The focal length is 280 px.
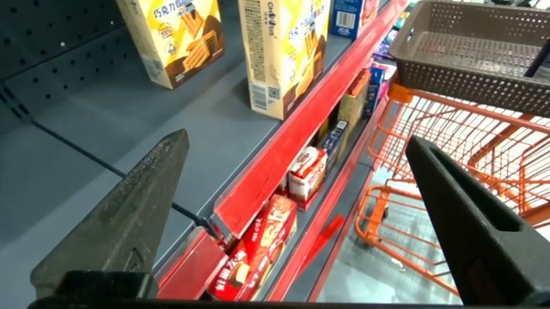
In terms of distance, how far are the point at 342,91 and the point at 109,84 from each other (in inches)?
13.08

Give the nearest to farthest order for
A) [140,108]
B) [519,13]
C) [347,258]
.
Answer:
[140,108], [519,13], [347,258]

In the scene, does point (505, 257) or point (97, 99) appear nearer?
point (505, 257)

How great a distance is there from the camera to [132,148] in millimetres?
322

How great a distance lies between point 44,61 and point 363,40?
456 mm

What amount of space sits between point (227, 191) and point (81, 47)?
0.970ft

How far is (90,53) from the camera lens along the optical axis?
0.394 metres

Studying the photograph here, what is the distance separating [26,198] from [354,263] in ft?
3.655

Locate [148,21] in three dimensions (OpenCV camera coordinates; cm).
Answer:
(-13.5, -15.7, 31.6)

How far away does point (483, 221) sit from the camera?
83mm

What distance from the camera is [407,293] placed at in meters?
1.095

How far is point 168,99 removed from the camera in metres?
0.379

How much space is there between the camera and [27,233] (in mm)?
255

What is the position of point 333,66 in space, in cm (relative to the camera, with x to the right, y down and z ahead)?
(8.8, -14.1, 41.9)

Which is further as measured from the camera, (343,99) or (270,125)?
(343,99)

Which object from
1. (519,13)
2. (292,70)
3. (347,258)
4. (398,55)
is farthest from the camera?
(347,258)

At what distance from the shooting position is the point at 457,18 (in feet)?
2.360

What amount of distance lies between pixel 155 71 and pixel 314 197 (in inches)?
20.04

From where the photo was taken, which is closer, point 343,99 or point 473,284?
point 473,284

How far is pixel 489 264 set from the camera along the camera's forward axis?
7.9cm

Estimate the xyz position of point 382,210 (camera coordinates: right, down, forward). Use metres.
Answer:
(0.434, 0.184, 1.138)

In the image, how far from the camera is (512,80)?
1.612 feet

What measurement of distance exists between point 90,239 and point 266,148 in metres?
0.246
